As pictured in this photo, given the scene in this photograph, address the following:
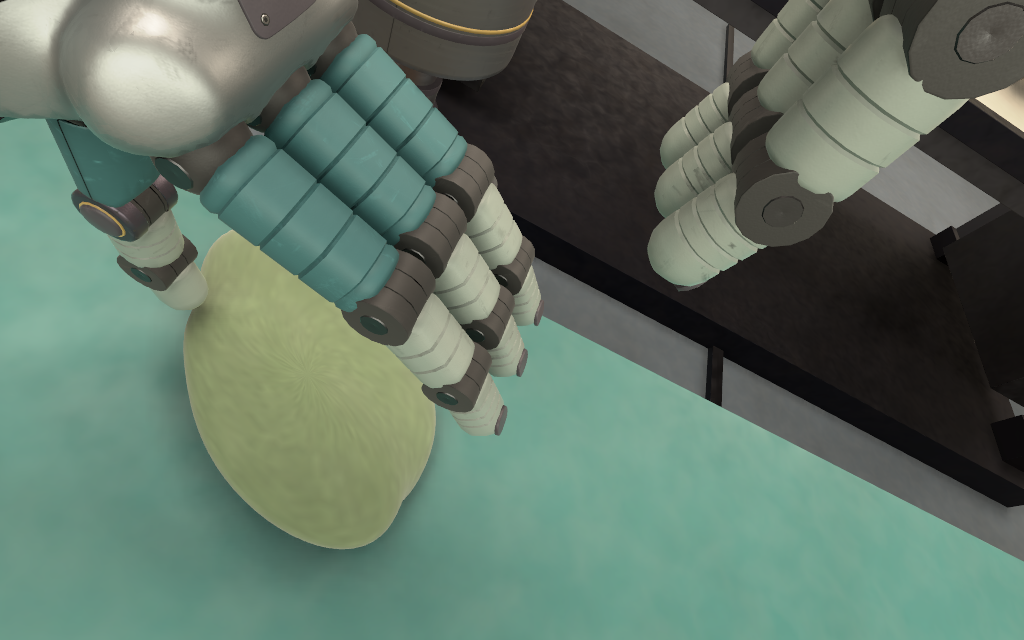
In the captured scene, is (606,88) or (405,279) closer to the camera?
(405,279)

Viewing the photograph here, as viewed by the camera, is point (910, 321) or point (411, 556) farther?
point (910, 321)

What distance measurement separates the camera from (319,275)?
0.178 metres

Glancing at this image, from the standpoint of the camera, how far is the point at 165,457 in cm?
36.6

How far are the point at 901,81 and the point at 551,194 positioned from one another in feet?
5.784

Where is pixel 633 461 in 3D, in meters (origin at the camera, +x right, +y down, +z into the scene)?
(0.125, 0.146, 0.520)

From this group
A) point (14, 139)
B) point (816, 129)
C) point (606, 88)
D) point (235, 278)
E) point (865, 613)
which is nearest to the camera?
point (816, 129)

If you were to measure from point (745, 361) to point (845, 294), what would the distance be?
0.743 m

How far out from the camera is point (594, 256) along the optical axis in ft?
5.776

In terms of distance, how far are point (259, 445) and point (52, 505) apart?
0.434 feet

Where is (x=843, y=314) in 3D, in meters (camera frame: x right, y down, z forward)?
(1.445, -0.024, 2.200)

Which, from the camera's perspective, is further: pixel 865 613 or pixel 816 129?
pixel 865 613

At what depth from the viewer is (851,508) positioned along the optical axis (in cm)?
60.8

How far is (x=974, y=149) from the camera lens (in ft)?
4.501

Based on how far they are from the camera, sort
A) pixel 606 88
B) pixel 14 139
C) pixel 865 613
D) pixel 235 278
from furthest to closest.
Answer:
pixel 606 88
pixel 865 613
pixel 14 139
pixel 235 278

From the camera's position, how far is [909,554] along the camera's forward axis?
1.994 feet

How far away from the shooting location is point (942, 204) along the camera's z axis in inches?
146.34

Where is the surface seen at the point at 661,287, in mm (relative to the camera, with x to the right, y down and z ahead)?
(538, -117, 1818)

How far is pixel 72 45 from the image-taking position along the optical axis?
0.130 metres

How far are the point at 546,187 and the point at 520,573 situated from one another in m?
1.585

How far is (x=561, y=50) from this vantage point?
7.772ft

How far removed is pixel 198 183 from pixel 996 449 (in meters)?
2.997

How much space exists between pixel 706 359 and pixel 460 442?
167.3 centimetres
